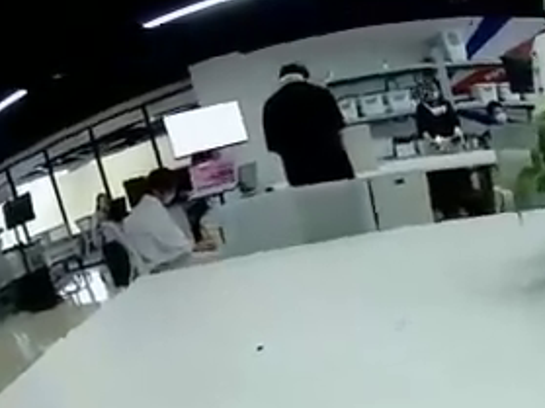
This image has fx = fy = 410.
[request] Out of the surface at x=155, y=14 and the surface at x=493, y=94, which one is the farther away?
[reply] the surface at x=493, y=94
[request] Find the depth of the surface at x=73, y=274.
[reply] 4.61 m
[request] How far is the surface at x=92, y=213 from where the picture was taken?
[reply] 5.21 m
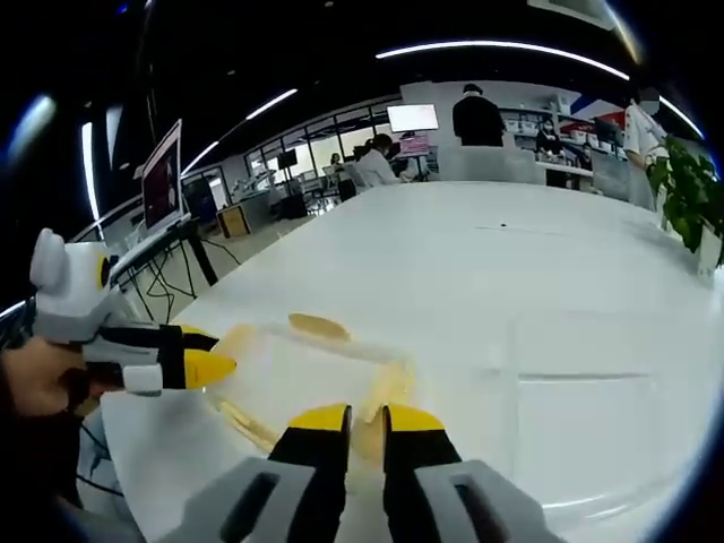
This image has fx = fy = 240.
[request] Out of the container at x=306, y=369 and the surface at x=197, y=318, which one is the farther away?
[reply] the surface at x=197, y=318
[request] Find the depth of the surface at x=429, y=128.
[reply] 2.25 m
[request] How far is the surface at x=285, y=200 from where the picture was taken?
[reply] 4.34 m
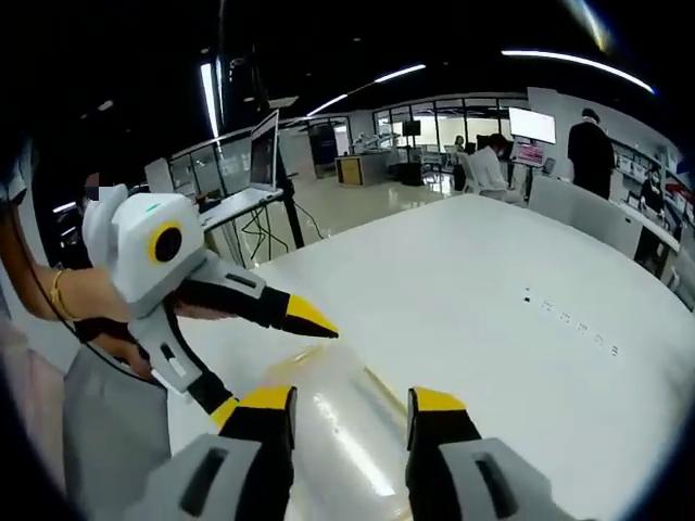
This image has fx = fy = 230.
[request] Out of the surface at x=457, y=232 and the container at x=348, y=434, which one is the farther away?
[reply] the surface at x=457, y=232
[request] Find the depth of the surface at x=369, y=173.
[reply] 4.28 m
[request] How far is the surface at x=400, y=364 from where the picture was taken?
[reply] 0.26 m
